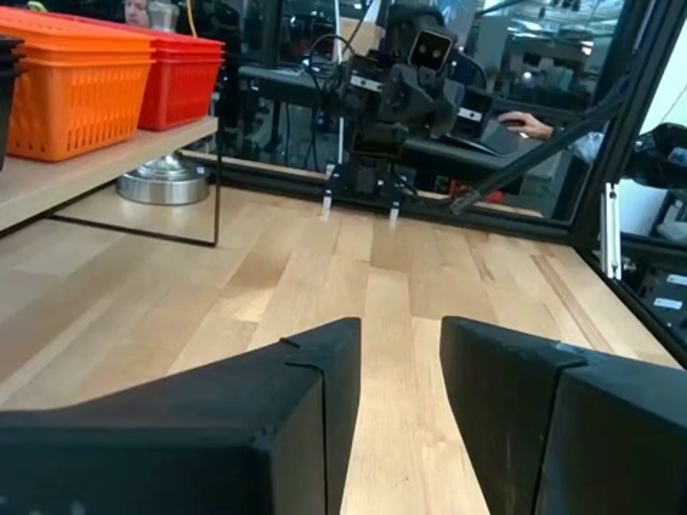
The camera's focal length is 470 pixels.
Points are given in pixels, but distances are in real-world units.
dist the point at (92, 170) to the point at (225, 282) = 9 inches
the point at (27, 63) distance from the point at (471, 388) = 11 inches
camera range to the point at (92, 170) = 12 inches
